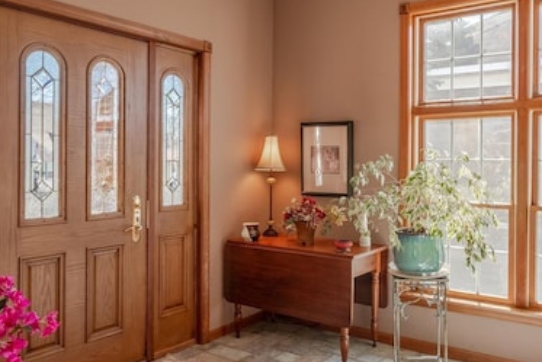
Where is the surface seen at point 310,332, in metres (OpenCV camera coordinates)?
(0.31, 1.18, 3.98)

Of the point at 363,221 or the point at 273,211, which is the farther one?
the point at 273,211

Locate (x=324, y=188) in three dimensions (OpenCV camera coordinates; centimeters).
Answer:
(43, 6, 399)

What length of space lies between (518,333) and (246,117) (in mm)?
2494

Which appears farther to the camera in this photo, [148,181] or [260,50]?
[260,50]

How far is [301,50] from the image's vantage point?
414cm

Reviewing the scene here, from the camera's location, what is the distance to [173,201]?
3.66 metres

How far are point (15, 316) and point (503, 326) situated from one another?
272cm

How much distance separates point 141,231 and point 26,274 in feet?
2.40

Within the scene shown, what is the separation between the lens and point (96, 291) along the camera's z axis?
3.20 m

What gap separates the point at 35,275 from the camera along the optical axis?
2.92 metres

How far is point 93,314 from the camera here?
125 inches

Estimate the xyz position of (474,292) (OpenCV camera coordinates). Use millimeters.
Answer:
(1385, 761, 3358)

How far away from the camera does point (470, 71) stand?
337 cm

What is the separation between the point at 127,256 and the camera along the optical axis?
3.35m

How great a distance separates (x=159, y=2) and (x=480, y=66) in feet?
7.10

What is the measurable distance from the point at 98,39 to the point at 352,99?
5.85ft

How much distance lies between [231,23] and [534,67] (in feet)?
7.18

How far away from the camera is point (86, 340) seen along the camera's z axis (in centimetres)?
314

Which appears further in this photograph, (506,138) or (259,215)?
(259,215)

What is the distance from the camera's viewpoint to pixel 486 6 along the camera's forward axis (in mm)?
3257
